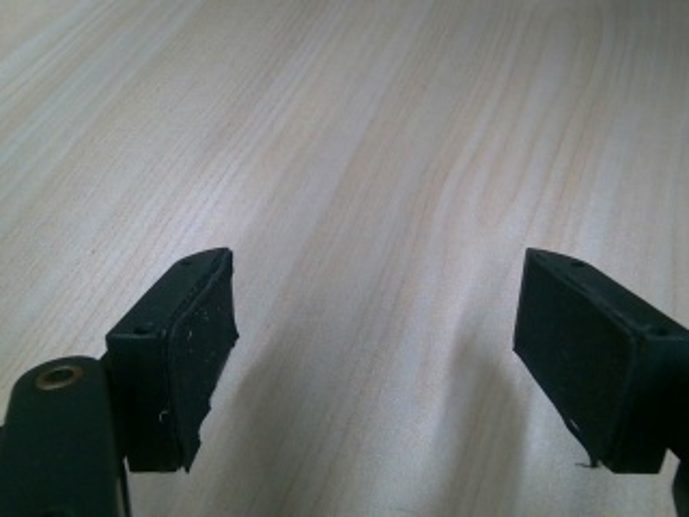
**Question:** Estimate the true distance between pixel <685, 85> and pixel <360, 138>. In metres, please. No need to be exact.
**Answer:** 0.11 metres

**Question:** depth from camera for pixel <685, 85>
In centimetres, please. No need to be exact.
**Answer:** 16 centimetres

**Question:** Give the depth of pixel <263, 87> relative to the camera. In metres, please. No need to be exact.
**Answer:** 0.16 metres

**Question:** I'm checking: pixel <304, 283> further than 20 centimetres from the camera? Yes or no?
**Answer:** no

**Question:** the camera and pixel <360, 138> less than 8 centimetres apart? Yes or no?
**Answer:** no

